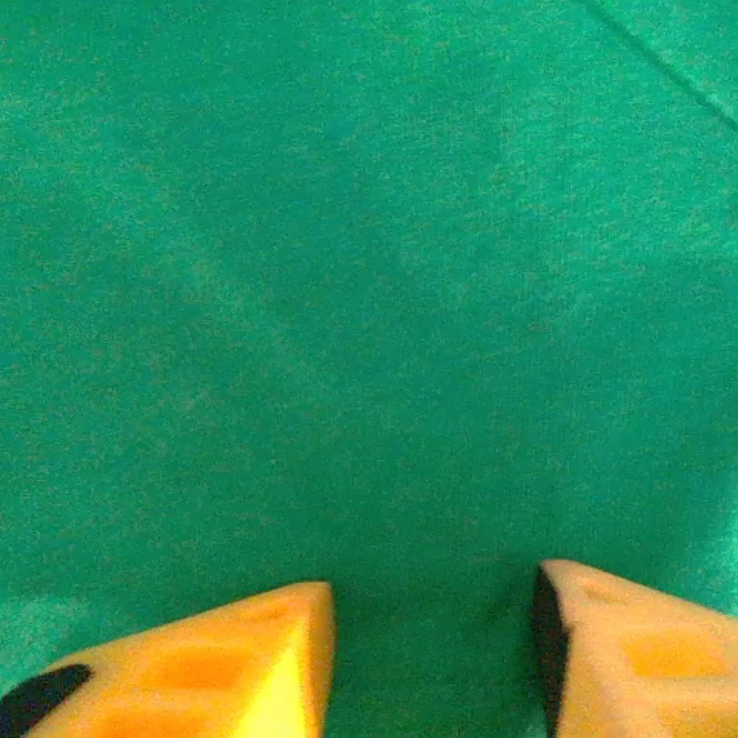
Input: Q: Based on the wrist camera image, which vertical direction must the end effector shift to point directly at the green cloth at pixel (395, 300)?
Output: up
Input: Would moving the gripper 1 centimeter in its pointing direction leave it still before the green cloth at pixel (395, 300)? Reply YES or NO.
Output: YES
Input: Which way, and how far, should the hand shift sideways to be centered on the green cloth at pixel (395, 300)? Answer in cm.
Output: left 0.6 centimeters
